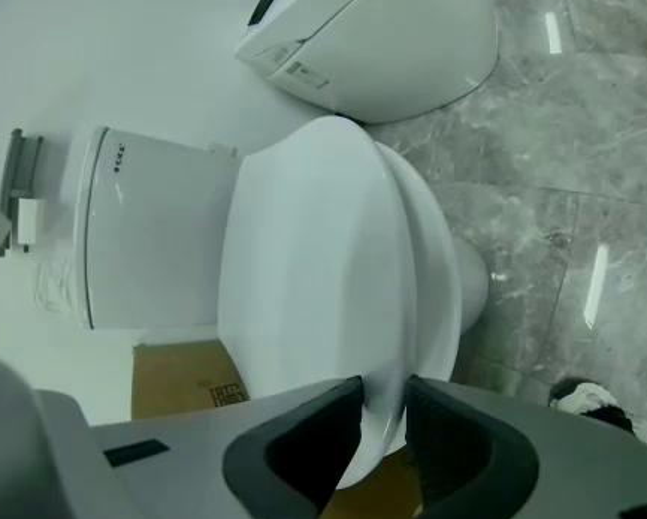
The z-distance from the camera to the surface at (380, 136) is seventy-four centimetres.
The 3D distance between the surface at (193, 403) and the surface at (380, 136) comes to ninety-five centimetres.
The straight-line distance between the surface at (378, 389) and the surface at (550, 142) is fifty-nine centimetres.
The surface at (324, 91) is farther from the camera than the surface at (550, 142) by twenty-seven centimetres.
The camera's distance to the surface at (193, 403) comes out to forty-six centimetres.
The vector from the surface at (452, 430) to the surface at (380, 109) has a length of seventy-eight centimetres.
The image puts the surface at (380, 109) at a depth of sixty-two centimetres.
